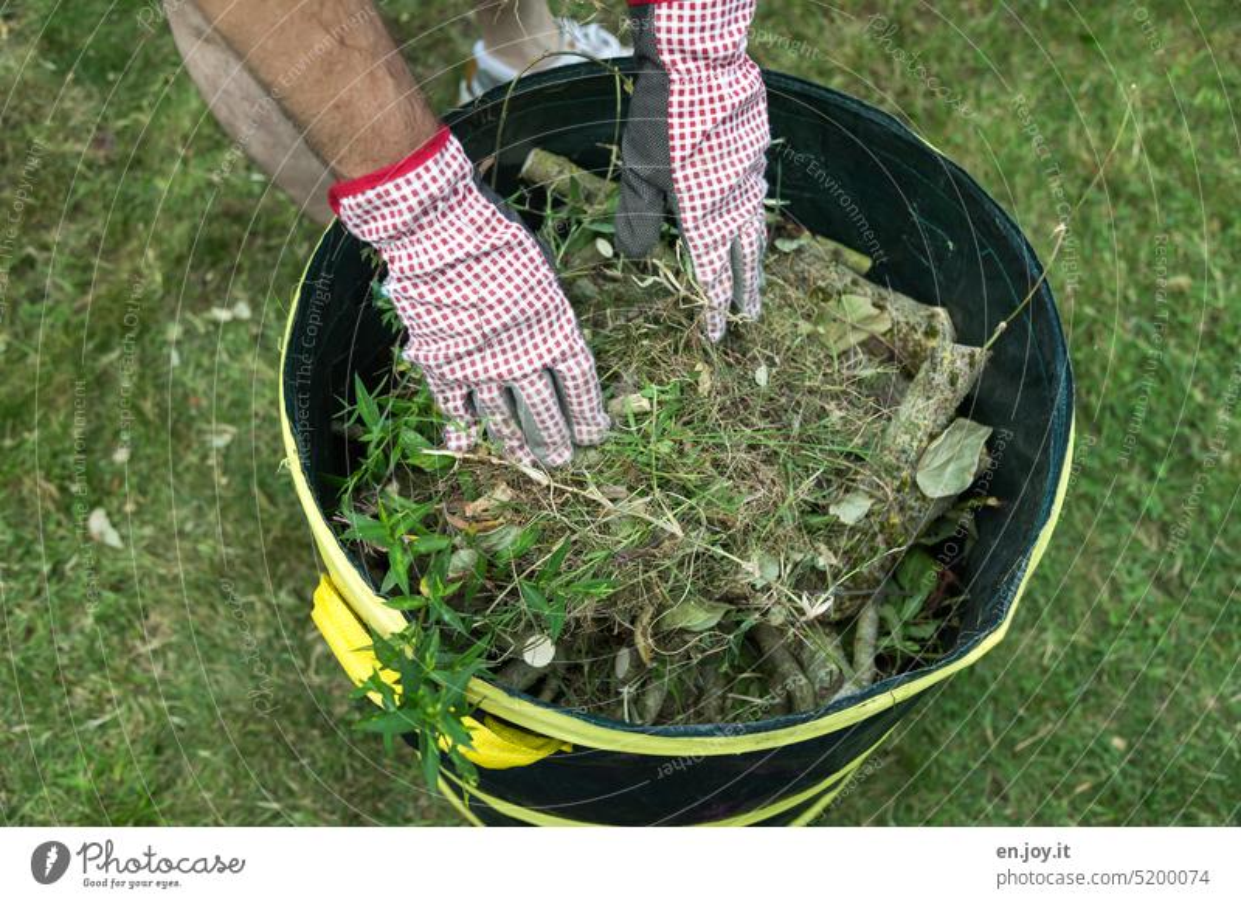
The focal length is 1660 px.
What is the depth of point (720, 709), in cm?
104.2
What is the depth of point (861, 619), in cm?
106.0
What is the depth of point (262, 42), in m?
0.949
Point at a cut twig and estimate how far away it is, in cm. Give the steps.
Location: (784, 667)
Edge pixels: (759, 624), (807, 711)
Size in pixels = sqrt((807 - 759)**2 + (711 - 624)**2) = 99 px
Actual size ~ 6.2 cm
Depth = focal length * actual size / size in pixels = 1660 * 6.2 / 99 = 104.0 cm
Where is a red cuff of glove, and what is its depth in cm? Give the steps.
Location: (388, 171)
Edge pixels: (328, 202), (452, 134)
Size in pixels = sqrt((452 - 328)**2 + (202 - 134)**2) = 141 px
Actual size ~ 8.0 cm
Depth = focal length * actual size / size in pixels = 1660 * 8.0 / 141 = 94.2 cm
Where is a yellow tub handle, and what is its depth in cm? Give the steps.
Location: (366, 664)
Edge pixels: (311, 612), (531, 764)
Size in pixels = sqrt((531 - 311)**2 + (764 - 612)**2) = 267 px
Actual size ~ 14.9 cm
Depth = focal length * actual size / size in pixels = 1660 * 14.9 / 267 = 92.6 cm
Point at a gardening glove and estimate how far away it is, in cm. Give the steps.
Location: (478, 304)
Edge pixels: (394, 168), (568, 460)
Size in pixels = sqrt((568 - 394)**2 + (460 - 168)**2) = 340 px
Actual size ~ 20.0 cm
Depth = focal length * actual size / size in pixels = 1660 * 20.0 / 340 = 97.6 cm
